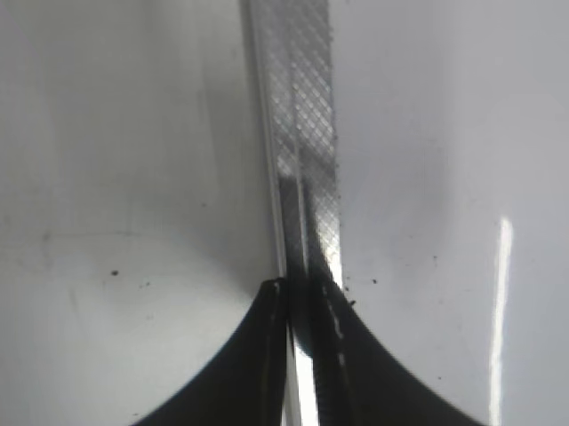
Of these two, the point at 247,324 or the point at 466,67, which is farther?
the point at 466,67

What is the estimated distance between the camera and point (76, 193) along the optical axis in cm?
10.9

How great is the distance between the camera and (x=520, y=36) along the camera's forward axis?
122mm

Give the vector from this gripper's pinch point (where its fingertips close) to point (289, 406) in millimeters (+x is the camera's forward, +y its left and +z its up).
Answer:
(16, 1, -29)

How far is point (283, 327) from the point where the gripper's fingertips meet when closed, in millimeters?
23

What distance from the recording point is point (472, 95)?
0.123m

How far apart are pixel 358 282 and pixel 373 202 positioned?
0.024m

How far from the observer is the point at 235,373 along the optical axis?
75 millimetres

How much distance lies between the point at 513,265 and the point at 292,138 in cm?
7.9

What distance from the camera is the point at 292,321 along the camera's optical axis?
0.390 feet

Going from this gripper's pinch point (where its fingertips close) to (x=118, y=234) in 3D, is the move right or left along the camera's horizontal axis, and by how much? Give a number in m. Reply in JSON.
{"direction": "left", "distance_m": 0.045}

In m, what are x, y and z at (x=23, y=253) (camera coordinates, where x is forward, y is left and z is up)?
(0.111, 0.065, -0.014)

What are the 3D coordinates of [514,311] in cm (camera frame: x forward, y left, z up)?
(13.7, -7.1, -3.5)

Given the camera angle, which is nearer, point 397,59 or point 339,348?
point 339,348

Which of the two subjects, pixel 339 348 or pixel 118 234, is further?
pixel 118 234

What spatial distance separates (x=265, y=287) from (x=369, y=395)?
48 mm

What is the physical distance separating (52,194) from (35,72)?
2.9 cm

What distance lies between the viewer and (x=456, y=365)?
0.139m

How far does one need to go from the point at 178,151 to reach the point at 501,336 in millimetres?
114

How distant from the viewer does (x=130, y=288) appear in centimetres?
11.7

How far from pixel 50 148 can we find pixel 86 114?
0.012m

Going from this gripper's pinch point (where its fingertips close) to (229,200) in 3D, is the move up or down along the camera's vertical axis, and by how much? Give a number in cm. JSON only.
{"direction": "up", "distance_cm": 3.5}

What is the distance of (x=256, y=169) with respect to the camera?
10.9cm

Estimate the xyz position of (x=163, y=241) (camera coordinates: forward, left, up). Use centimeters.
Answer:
(11.3, 3.1, -1.1)

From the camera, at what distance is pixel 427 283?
0.417 feet
